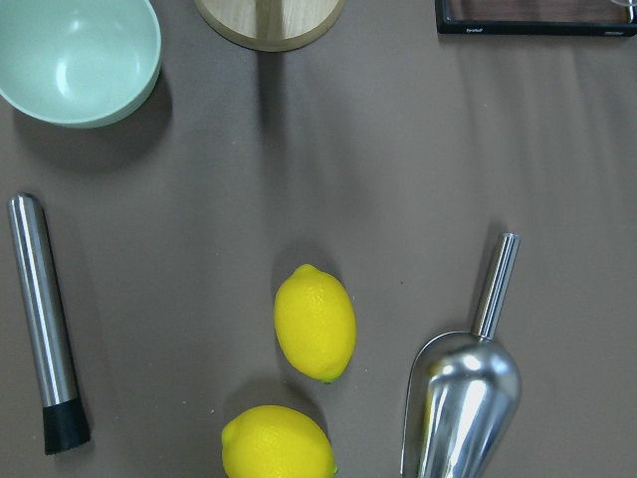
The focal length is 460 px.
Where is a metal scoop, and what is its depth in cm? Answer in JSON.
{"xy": [463, 392], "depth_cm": 38.3}
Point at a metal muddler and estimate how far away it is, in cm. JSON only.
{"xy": [63, 413], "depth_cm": 35.2}
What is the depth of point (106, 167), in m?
0.402
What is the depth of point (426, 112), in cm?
43.7
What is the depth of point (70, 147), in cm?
40.2
